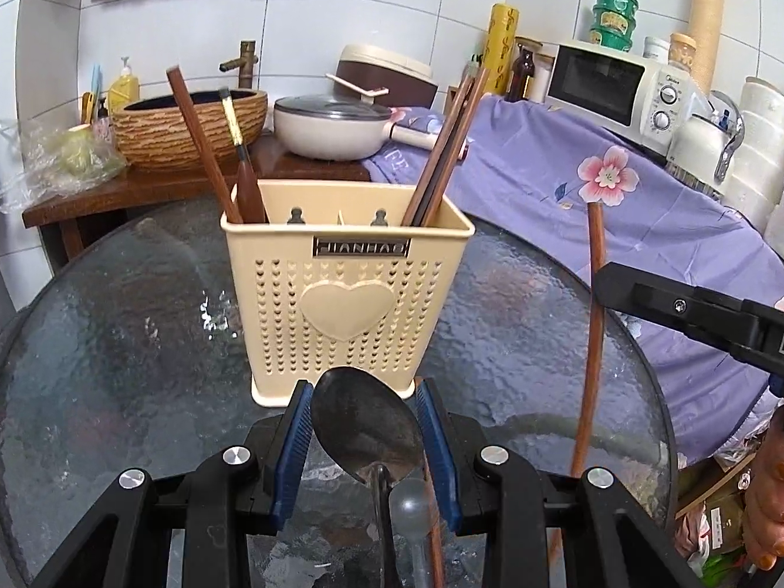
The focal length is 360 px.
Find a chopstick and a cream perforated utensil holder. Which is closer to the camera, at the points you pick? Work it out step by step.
Chopstick: at (436, 552), depth ≈ 18.7 cm
Cream perforated utensil holder: at (348, 300), depth ≈ 21.4 cm
Compare the depths: 18.7 < 21.4
Closer to the camera: chopstick
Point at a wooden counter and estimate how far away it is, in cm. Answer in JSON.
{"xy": [93, 200], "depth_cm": 55.3}
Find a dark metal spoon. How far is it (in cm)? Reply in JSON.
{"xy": [363, 435], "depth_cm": 11.9}
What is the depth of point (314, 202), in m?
0.24
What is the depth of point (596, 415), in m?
0.29
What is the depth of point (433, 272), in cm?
21.7
